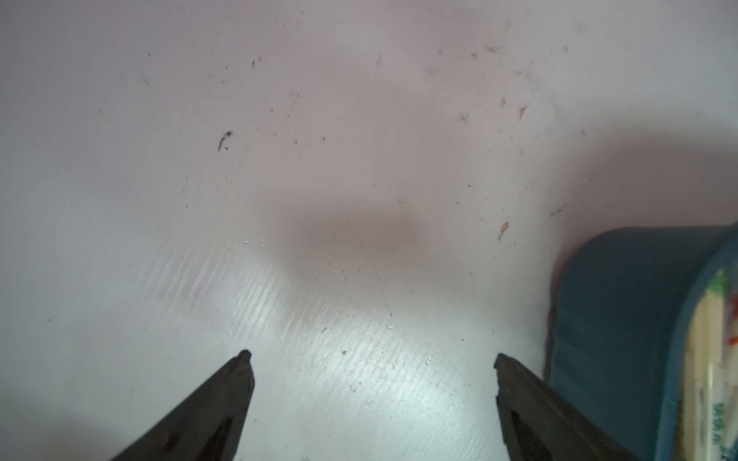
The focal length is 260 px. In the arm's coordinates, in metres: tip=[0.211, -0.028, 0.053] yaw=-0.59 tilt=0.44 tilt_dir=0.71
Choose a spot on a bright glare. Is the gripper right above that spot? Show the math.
Bright glare: pixel (340, 340)
Where the gripper would land: (358, 321)
Offset right in the image ≈ -0.010 m
Offset up in the image ≈ -0.009 m
Image right, in the arm's axes = (cos(yaw), sin(yaw)) = (cos(-0.59), sin(-0.59)) = (0.831, -0.556)
Image up, in the arm's axes = (-sin(yaw), cos(yaw)) = (0.556, 0.831)
Move = offset right × image right + offset up × image up = -0.010 × (0.831, -0.556) + (-0.009) × (0.556, 0.831) = (-0.013, -0.002) m
Target = tip + move = (0.211, -0.028) + (-0.013, -0.002) = (0.198, -0.030) m
Distance to move = √((-0.013)² + (-0.002)²) = 0.013 m
Lined up (within 0.02 m)? 0.013 < 0.02, so yes
